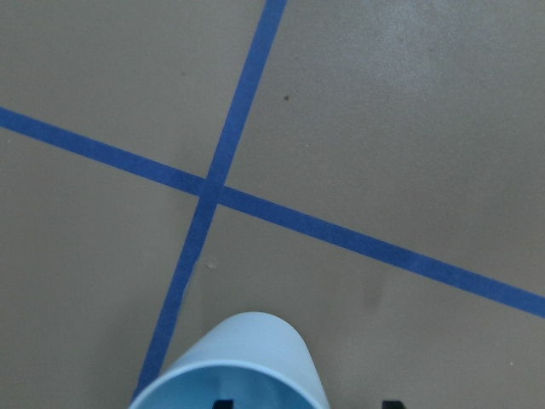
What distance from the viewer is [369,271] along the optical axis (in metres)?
0.200

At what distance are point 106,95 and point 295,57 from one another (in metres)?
0.100

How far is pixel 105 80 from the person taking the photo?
0.666 feet

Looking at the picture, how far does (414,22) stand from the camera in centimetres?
19.1

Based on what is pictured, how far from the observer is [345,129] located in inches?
7.73

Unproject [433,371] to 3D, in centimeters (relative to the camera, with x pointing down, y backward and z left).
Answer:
(8.6, -20.1, -8.2)

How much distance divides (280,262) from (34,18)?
18.1cm

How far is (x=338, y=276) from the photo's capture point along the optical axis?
201mm

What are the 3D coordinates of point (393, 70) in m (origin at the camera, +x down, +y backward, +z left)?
(-0.065, -0.193, -0.059)

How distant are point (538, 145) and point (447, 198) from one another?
5.0cm

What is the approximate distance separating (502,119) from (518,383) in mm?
133

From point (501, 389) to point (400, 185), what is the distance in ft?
0.384

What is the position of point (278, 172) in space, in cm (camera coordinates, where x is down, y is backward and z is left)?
(-1.6, -20.0, -0.3)

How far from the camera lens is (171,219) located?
0.206 m

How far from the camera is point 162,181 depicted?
0.205 meters

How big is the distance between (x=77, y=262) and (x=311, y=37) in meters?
0.169

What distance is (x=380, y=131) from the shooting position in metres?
0.195

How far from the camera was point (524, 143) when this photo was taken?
191 millimetres
